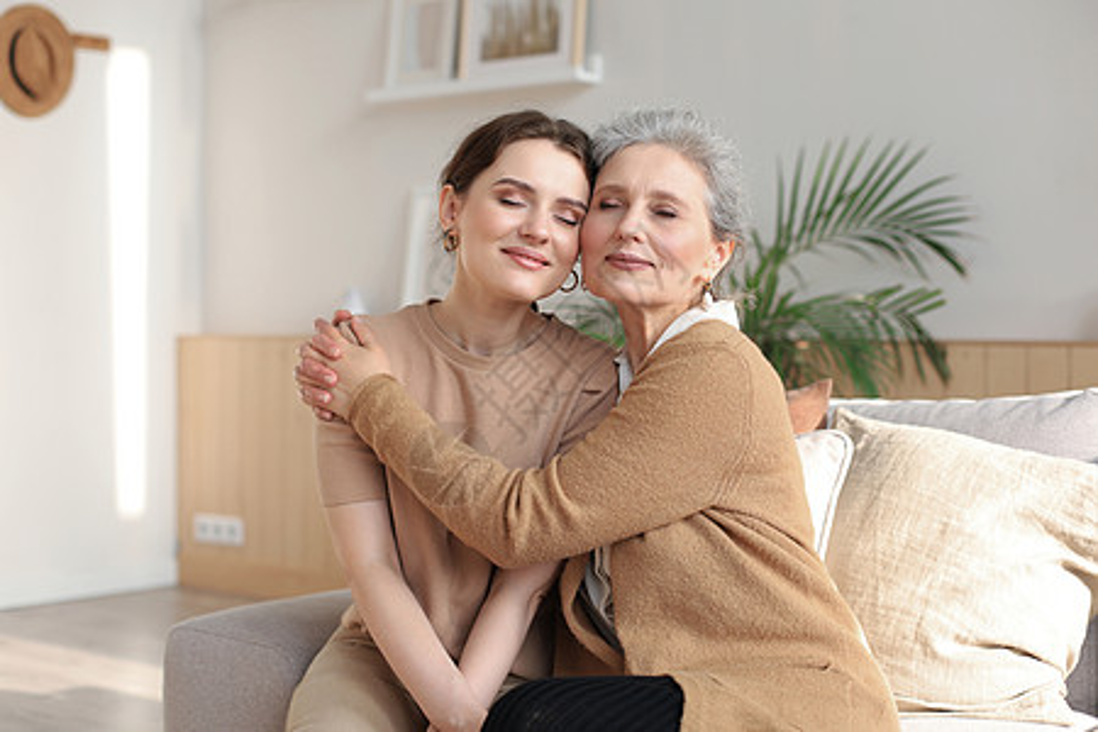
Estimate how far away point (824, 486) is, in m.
1.947
